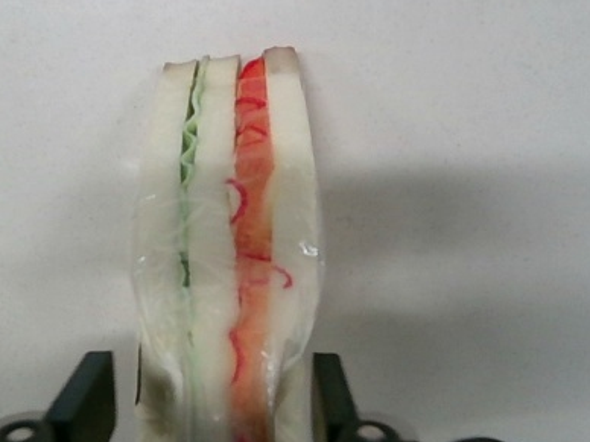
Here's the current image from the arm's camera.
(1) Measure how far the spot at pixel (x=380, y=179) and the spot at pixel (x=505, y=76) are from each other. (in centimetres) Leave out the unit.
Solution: 5.7
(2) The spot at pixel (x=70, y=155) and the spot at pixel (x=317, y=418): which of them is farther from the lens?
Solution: spot at pixel (x=70, y=155)
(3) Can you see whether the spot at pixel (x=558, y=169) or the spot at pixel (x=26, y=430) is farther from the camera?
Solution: spot at pixel (x=558, y=169)
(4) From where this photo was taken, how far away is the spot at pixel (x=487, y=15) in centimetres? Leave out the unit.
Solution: 20.5
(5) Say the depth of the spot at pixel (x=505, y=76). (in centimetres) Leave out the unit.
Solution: 20.9
